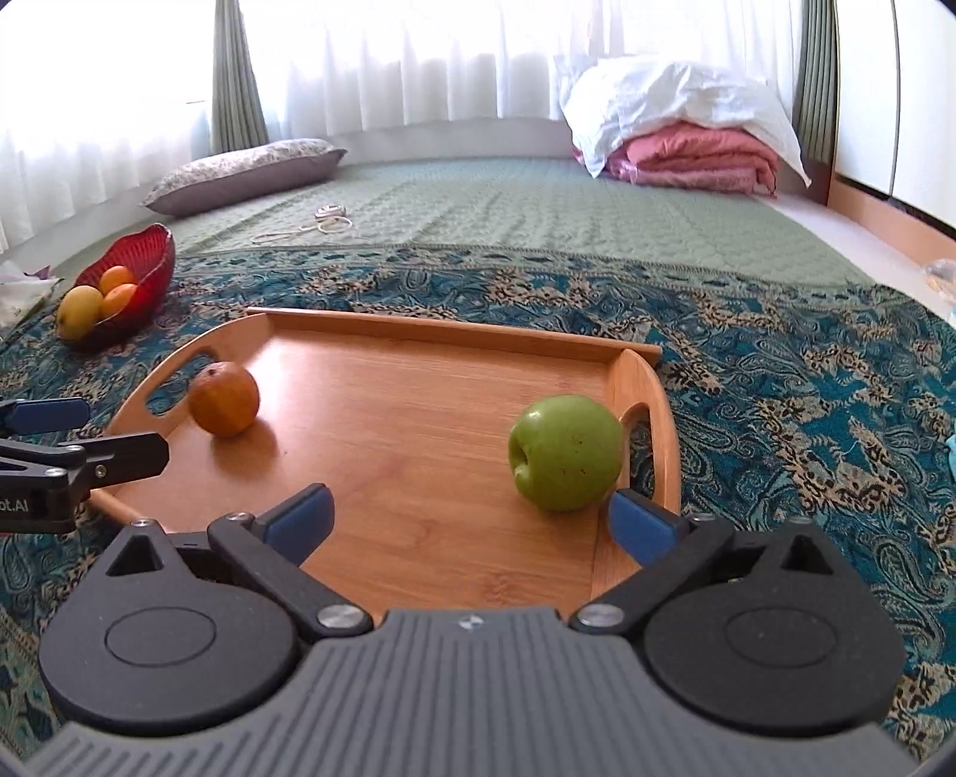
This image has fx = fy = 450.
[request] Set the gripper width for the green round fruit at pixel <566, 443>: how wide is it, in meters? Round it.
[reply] 0.06 meters
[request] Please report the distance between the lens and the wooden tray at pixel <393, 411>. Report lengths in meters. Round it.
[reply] 0.29 meters
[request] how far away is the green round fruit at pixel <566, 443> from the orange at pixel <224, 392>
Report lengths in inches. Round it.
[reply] 8 inches
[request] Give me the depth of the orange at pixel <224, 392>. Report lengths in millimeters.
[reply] 253 millimeters
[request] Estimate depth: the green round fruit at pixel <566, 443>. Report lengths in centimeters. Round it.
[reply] 20 centimeters
